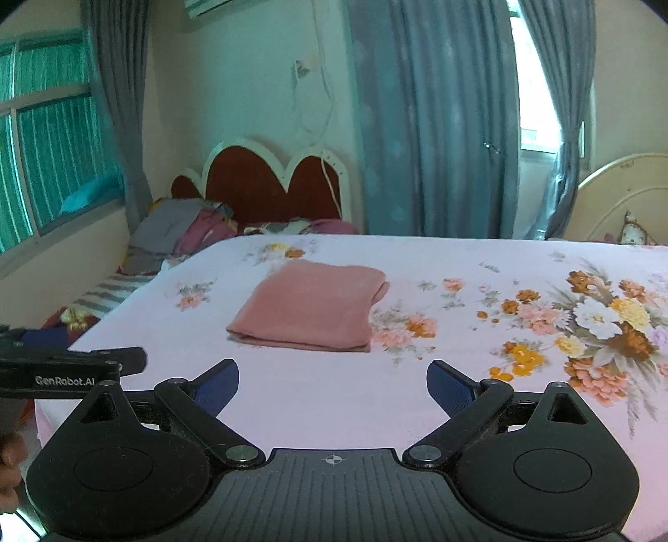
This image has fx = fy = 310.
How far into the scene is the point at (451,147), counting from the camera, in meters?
1.377 m
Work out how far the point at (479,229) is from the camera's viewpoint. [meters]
1.508 m
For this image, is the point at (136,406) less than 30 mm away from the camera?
No
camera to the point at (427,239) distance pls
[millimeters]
859 mm
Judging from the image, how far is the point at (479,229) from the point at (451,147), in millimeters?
457 mm
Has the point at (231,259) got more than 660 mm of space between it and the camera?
Yes
